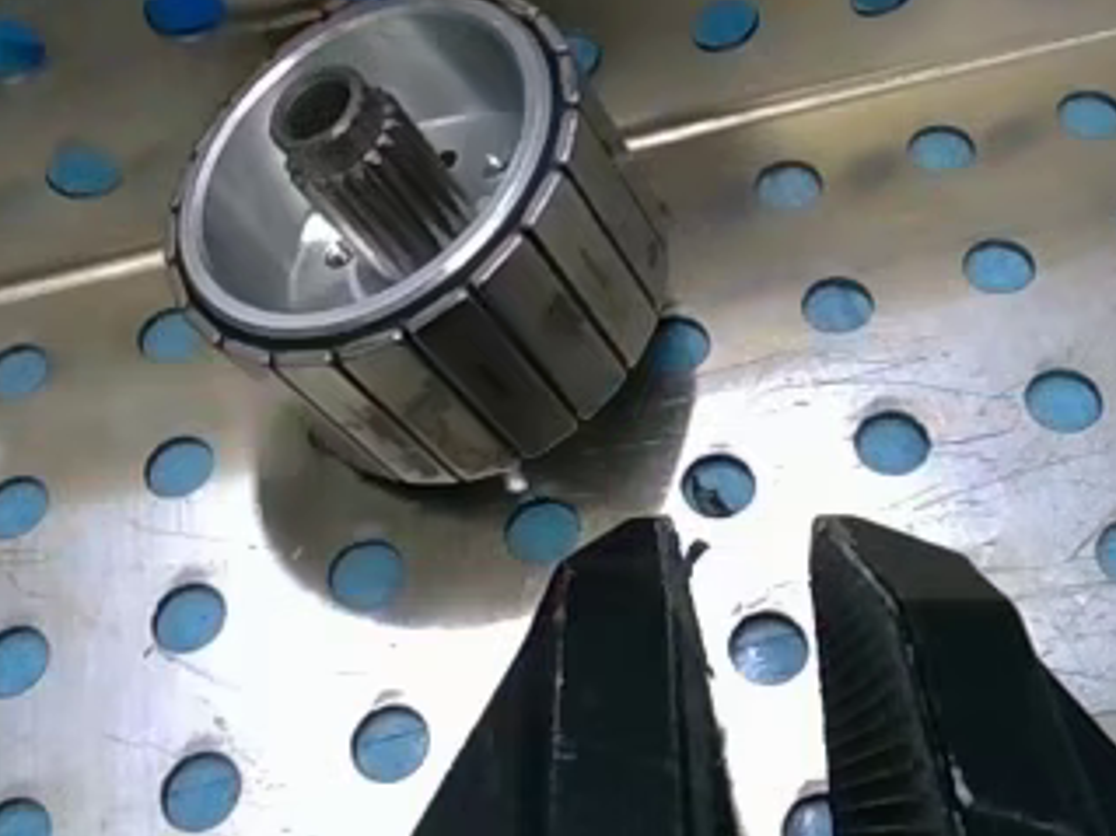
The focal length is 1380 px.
the metal roller breadth - 3.6 centimetres
viewer distance to the metal roller - 9.8 centimetres
